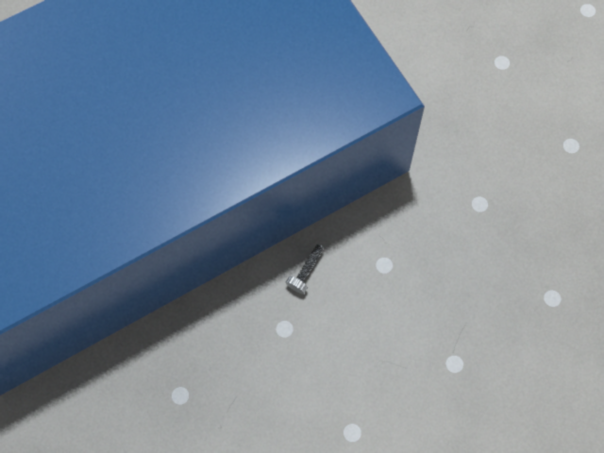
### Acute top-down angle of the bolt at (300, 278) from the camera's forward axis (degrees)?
35

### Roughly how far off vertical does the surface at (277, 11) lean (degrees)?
90

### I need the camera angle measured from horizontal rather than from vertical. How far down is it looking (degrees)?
71

